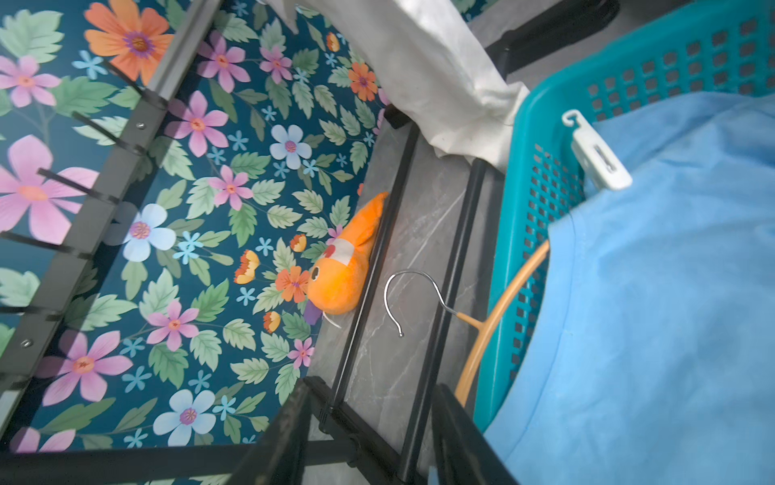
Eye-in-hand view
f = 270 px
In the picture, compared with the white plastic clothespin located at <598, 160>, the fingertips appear lower.
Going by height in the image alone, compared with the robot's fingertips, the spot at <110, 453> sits lower.
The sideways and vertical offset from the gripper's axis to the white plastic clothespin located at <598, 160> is 16 cm to the right and 5 cm up.
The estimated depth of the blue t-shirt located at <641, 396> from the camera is 15 cm.
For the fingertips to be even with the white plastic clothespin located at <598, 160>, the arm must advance 14 cm.
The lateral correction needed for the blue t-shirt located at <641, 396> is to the right.
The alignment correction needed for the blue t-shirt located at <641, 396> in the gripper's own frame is 15 cm to the right and 5 cm down.
